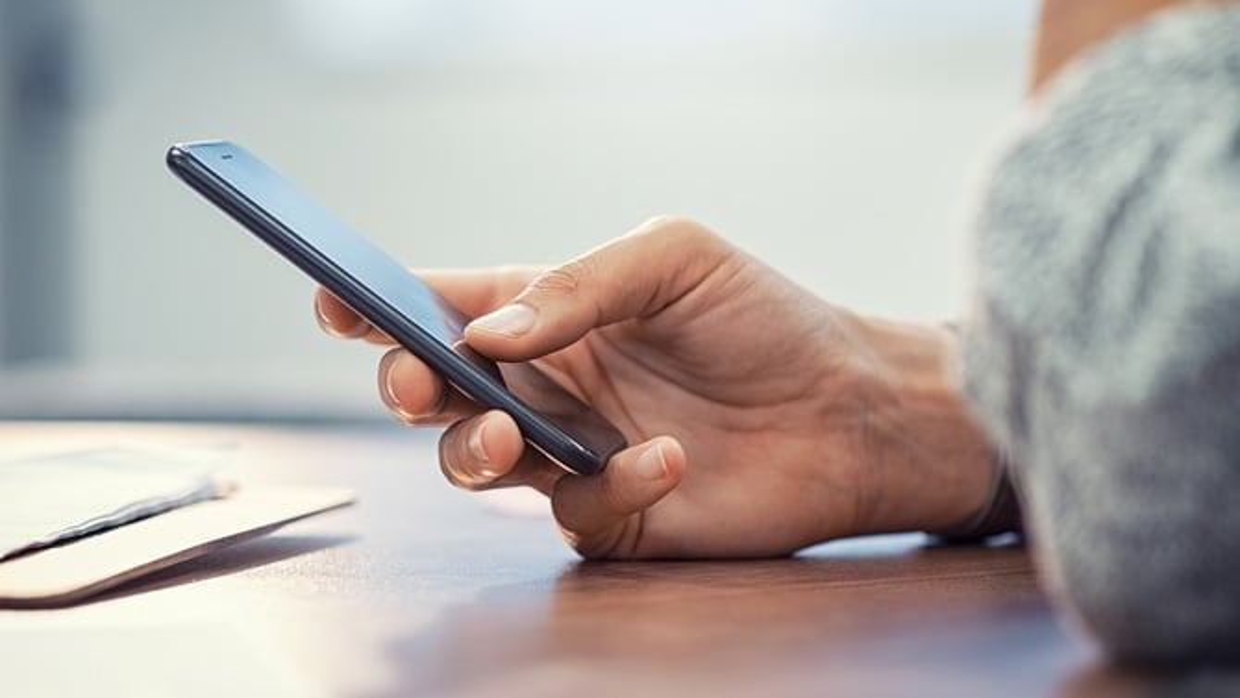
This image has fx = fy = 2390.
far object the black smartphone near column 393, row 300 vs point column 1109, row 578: the black smartphone near column 393, row 300
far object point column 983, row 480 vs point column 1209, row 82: point column 983, row 480
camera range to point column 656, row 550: 67.6 centimeters
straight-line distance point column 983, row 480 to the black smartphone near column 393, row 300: 20.4 centimeters
